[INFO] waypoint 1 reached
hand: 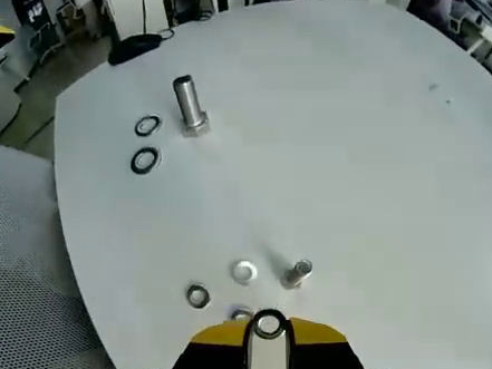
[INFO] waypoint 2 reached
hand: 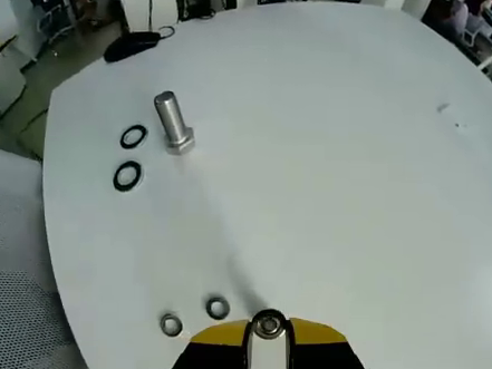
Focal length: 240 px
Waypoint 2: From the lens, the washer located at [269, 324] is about 10.8 cm away.
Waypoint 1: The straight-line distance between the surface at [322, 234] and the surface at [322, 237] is 0.2 cm.
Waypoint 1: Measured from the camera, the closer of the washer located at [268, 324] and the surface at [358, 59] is the washer located at [268, 324].
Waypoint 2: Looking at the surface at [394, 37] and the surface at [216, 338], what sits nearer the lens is the surface at [216, 338].
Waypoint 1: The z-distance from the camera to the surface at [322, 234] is 18.9 cm.
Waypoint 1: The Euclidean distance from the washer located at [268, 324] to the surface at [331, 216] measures 11.7 cm.
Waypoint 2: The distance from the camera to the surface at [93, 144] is 25.0 cm.
